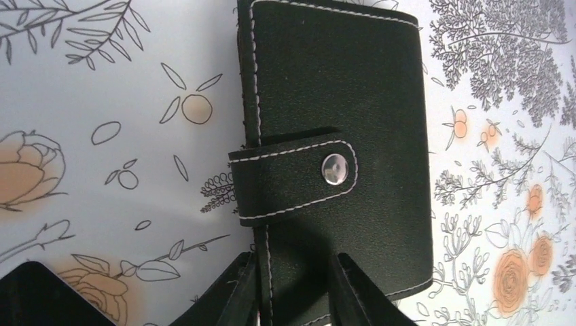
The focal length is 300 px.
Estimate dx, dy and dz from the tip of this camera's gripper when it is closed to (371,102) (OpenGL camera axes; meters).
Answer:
(0.026, 0.054, -0.003)

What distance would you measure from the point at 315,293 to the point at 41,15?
10.7 centimetres

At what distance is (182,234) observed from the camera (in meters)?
0.088

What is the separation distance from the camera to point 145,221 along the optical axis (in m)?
0.084

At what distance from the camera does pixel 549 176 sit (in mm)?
201

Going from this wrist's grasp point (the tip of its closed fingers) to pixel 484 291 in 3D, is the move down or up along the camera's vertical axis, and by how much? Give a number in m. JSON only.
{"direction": "down", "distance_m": 0.039}

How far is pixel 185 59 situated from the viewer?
0.088 meters

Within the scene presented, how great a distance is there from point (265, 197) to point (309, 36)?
0.159ft

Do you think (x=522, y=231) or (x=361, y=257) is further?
(x=522, y=231)

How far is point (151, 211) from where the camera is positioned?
84 mm

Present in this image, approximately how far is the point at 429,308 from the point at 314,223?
0.314 feet

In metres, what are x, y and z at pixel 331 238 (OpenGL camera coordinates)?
(0.013, -0.024, -0.092)

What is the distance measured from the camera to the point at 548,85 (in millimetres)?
199

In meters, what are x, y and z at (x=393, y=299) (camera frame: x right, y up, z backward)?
(0.038, -0.050, -0.107)

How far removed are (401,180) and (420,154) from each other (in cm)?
1.5

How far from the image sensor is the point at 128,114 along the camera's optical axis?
0.267ft

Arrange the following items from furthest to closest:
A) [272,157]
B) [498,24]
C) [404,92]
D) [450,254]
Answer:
[498,24] > [450,254] > [404,92] > [272,157]

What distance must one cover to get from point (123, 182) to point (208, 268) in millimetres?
36

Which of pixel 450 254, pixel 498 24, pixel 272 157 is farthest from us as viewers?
pixel 498 24

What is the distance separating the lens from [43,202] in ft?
0.239

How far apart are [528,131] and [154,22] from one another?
0.220 meters

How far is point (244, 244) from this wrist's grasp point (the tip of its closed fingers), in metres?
0.018

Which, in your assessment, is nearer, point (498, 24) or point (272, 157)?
point (272, 157)

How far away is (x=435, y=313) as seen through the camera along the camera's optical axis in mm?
144

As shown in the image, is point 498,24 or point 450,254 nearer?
point 450,254

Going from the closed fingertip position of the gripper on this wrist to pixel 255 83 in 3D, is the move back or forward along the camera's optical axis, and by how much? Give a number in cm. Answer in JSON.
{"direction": "back", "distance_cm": 1.8}

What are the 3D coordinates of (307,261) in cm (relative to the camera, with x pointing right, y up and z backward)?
(0.6, -3.0, -9.0)
